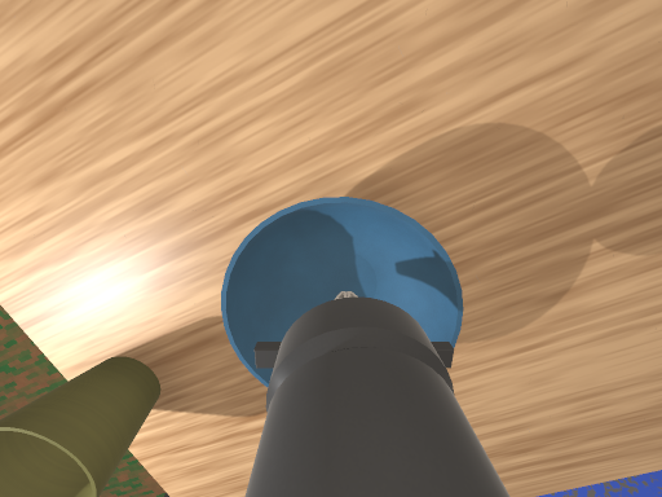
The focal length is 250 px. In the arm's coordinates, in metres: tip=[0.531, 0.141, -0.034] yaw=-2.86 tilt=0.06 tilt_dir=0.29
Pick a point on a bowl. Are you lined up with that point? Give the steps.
Bowl: pixel (332, 264)
Where the gripper would land: (346, 279)
Error right in the image ≈ -0.011 m
Error up in the image ≈ 0.013 m
Image right, in the arm's axes = (cos(yaw), sin(yaw)) = (cos(-2.86), sin(-2.86)) = (-0.961, -0.278)
Image up, in the arm's axes = (-sin(yaw), cos(yaw)) = (0.278, -0.961)
Move = error right × image right + error up × image up = -0.011 × (-0.961, -0.278) + 0.013 × (0.278, -0.961) = (0.014, -0.009) m
Target = tip + move = (0.531, 0.141) + (0.014, -0.009) = (0.545, 0.132) m
Length of the move = √(0.014² + (-0.009)²) = 0.017 m
Lined up (within 0.02 m)? 0.017 < 0.02, so yes
